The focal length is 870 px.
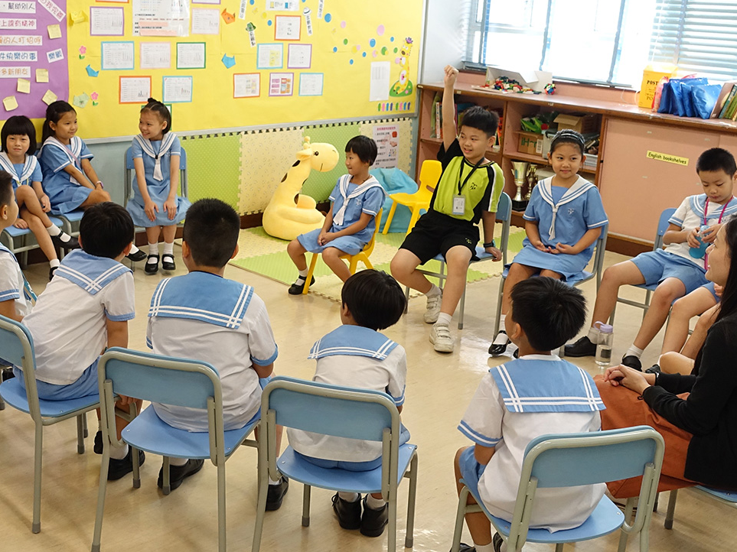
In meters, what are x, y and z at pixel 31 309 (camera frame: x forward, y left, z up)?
(2.76, 1.10, -0.11)

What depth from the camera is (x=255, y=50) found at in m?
5.60

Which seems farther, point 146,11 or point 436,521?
point 146,11

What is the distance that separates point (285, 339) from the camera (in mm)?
4076

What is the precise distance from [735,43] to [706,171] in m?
2.25

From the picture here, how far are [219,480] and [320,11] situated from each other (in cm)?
437

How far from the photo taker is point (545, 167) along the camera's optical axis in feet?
21.0

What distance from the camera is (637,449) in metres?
1.94

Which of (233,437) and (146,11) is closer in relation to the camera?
(233,437)

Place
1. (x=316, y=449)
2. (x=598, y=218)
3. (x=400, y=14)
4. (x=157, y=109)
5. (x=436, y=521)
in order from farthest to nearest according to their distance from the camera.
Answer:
(x=400, y=14) → (x=157, y=109) → (x=598, y=218) → (x=436, y=521) → (x=316, y=449)

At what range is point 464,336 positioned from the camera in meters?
4.31

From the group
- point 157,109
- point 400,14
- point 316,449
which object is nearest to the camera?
point 316,449

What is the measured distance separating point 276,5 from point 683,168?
2768 millimetres

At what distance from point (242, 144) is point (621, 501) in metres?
3.92

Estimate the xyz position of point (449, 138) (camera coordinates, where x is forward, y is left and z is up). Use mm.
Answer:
(4973, -459, 781)

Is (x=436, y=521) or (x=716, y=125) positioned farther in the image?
(x=716, y=125)

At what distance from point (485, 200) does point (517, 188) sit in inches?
91.5

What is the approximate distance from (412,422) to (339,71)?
354cm

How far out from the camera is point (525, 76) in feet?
21.3

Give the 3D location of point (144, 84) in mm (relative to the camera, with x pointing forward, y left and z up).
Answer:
(5104, 1335, 1142)

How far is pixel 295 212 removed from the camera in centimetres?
574

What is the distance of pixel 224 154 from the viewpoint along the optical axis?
5.64 metres

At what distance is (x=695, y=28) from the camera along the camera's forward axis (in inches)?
230
